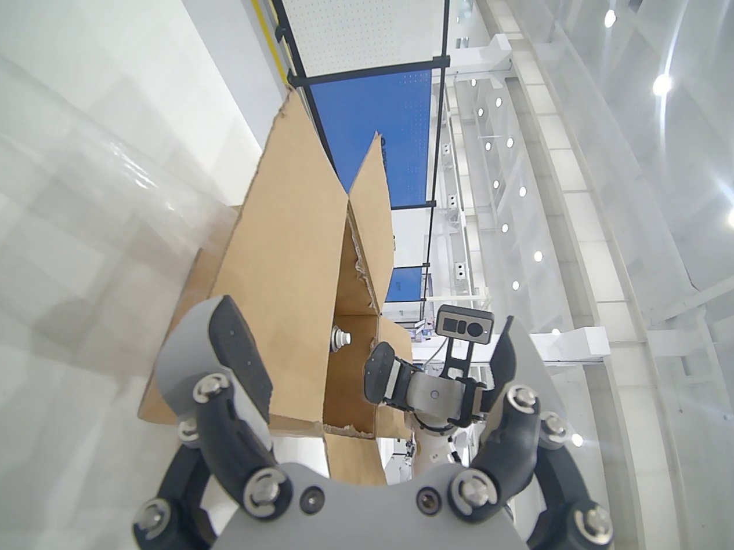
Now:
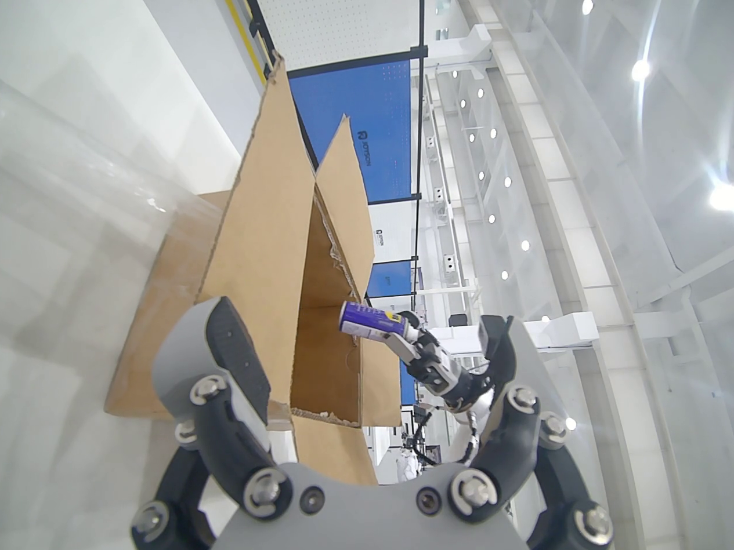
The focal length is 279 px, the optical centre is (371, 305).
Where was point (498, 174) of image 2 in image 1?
[513, 184]
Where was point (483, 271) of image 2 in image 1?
[493, 280]
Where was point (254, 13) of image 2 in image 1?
[280, 18]
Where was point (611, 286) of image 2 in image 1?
[625, 301]
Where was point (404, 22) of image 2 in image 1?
[426, 29]
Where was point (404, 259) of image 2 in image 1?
[415, 265]
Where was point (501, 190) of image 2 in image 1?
[515, 200]
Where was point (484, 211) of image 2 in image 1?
[498, 220]
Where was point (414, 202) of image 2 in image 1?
[429, 209]
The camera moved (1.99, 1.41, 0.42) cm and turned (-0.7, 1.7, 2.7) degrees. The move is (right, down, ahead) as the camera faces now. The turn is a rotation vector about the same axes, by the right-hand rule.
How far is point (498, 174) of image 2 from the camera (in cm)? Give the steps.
Match in image 1: (513, 184)
Lens distortion: small
With the camera's turn undone = (513, 184) rotated by (0.7, -1.7, -2.7) degrees = (498, 175)
Parallax in y = 175 − 174 = 1 px, too small to triangulate
Depth ≈ 760.0 cm
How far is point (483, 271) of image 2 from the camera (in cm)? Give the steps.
Match in image 1: (493, 280)
Lens distortion: small
With the camera's turn undone = (493, 280) rotated by (0.7, -1.7, -2.7) degrees = (482, 271)
Parallax in x = 482 − 483 = -1 px, too small to triangulate
Depth ≈ 742.6 cm
